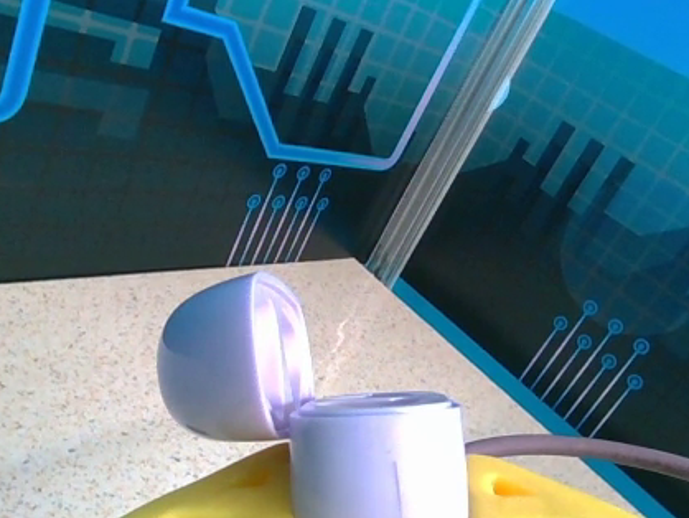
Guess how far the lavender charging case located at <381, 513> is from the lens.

0.065 m

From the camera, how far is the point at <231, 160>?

0.644 m

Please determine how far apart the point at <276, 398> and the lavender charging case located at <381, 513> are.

0.022 m

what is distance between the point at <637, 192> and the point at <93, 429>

0.612 m

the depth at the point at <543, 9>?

0.775 m

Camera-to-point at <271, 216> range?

0.736 m

